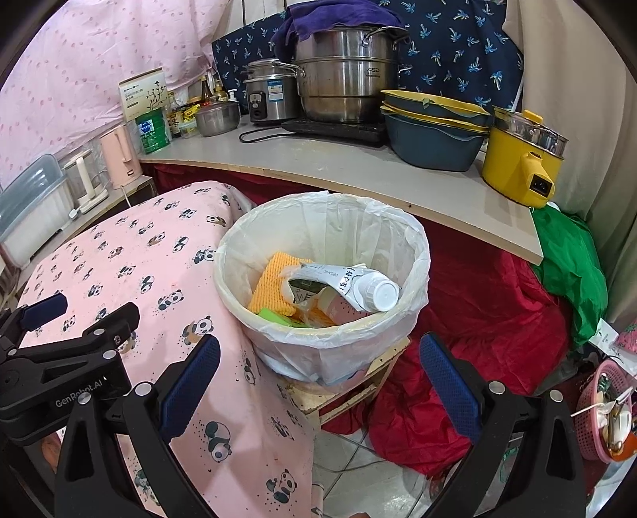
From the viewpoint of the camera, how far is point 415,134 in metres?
0.375

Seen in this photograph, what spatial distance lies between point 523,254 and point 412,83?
757mm

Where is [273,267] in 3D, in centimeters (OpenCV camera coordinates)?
(-7.2, 0.0, 37.9)

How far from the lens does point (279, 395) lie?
0.952ft

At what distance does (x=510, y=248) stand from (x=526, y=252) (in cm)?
2.5

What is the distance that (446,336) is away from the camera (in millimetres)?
565

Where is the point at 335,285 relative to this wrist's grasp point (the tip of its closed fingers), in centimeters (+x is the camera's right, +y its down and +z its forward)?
(1.3, -2.0, 9.8)

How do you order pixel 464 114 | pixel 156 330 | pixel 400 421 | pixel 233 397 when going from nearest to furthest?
1. pixel 233 397
2. pixel 156 330
3. pixel 464 114
4. pixel 400 421

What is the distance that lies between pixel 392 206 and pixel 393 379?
0.583 m

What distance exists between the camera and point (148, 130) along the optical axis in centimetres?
71.6

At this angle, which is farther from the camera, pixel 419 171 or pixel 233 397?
pixel 419 171

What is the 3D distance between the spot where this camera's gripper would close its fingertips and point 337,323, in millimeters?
193

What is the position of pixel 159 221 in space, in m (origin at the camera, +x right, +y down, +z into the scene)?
(-0.303, -0.088, 0.390)

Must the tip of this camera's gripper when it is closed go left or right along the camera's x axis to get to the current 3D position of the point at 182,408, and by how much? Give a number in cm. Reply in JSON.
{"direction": "left", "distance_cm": 5.0}

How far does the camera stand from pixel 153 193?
2.432 feet

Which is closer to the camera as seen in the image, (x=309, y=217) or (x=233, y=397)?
(x=233, y=397)

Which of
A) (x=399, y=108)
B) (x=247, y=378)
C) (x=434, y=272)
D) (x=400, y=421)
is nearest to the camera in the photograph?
(x=247, y=378)

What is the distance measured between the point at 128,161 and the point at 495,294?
4.014ft

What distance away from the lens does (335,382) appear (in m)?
0.295

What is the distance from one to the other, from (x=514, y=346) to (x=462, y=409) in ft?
1.932

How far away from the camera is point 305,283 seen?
0.299 m

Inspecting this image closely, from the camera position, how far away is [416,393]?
639 millimetres

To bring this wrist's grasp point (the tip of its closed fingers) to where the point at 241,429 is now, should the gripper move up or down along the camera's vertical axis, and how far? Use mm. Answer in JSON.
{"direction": "down", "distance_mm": 87}

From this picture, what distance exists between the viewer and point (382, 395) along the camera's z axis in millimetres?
686

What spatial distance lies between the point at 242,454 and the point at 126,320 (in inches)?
4.90

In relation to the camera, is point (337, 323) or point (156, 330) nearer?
point (156, 330)

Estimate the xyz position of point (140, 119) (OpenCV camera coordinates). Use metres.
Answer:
(-0.744, -0.614, 0.674)
